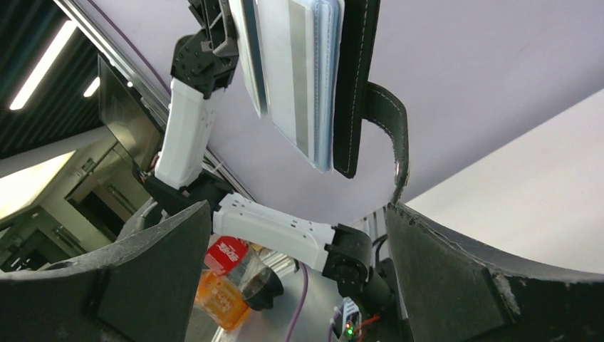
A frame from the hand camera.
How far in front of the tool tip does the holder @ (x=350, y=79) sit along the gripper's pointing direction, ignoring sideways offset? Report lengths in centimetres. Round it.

Still 3 cm.

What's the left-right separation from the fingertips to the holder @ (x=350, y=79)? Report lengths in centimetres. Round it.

About 2 cm right.

